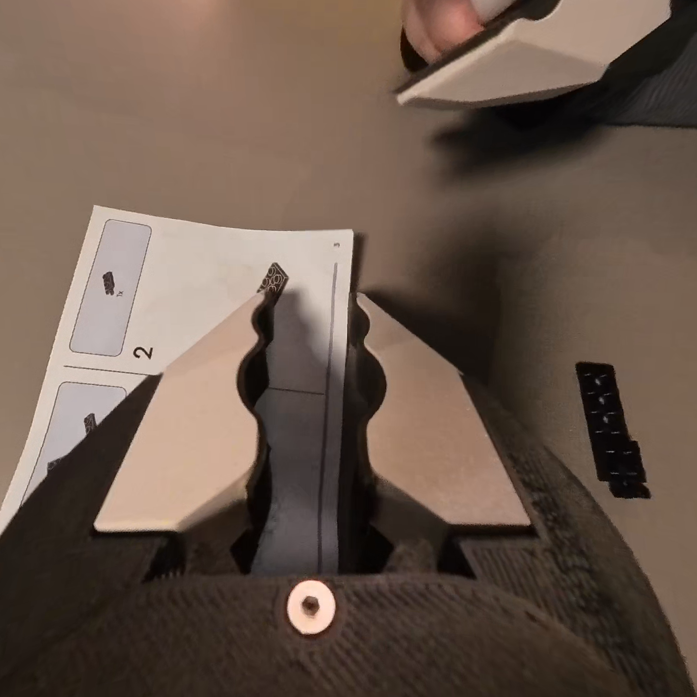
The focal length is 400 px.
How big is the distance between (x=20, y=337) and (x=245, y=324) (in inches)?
3.34

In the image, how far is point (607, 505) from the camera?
0.552ft

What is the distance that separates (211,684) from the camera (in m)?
0.044

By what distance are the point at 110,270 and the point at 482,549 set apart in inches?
5.74

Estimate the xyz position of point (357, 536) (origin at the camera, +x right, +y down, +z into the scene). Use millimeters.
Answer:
(2, 64, 139)

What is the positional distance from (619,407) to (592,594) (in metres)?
0.146

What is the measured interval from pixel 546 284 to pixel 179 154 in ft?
0.577

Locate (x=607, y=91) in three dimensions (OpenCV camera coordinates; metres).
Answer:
(0.134, -0.135, 0.215)

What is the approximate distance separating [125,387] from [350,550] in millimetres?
94

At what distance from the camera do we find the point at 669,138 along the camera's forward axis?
0.248m

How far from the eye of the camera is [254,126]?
0.579 feet

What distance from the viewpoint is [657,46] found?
0.126 m

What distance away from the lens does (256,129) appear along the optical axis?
0.177m

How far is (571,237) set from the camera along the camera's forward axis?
0.206 metres

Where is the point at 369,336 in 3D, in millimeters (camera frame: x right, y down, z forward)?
(5, -3, 109)

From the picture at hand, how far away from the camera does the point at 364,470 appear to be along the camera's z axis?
3.28 inches

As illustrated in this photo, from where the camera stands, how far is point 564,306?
19.2cm

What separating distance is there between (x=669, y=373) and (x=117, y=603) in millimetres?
231
